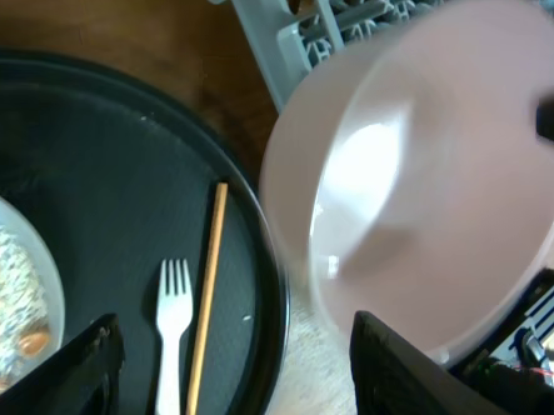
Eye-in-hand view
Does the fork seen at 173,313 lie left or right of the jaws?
Left.
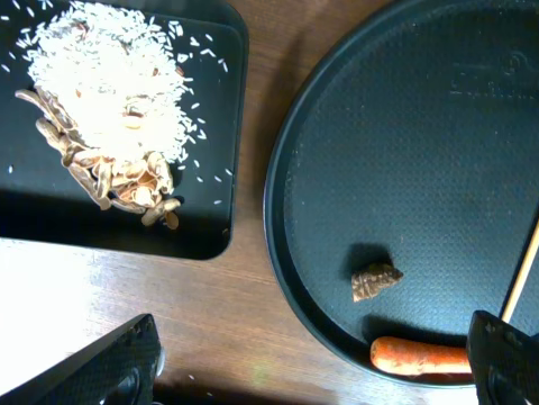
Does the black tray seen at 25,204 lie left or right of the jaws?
Left.
